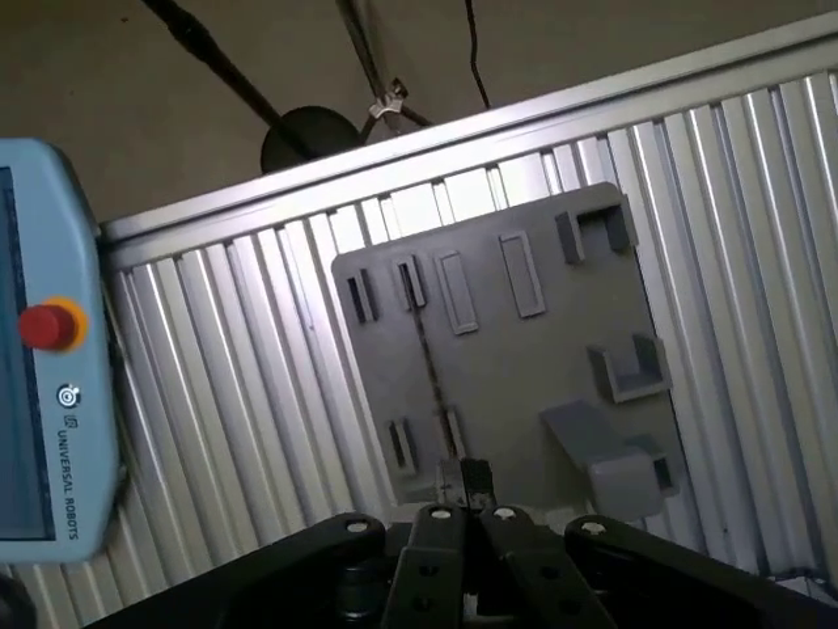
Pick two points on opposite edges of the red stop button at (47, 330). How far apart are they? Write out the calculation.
Real size ≈ 2.9 cm
Edges: (47, 304), (47, 350)
Size in pixels = 350 - 304 = 46 px
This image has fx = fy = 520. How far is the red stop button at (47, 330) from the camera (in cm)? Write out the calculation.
Distance = focal length · real size / size in pixels = 520 · 2.9 / 46 = 32.8 cm
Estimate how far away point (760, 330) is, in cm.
36.1
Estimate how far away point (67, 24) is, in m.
1.12
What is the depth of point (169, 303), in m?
0.38
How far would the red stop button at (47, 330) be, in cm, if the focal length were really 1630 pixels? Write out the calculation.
Distance = focal length · real size / size in pixels = 1630 · 2.9 / 46 = 102.8 cm
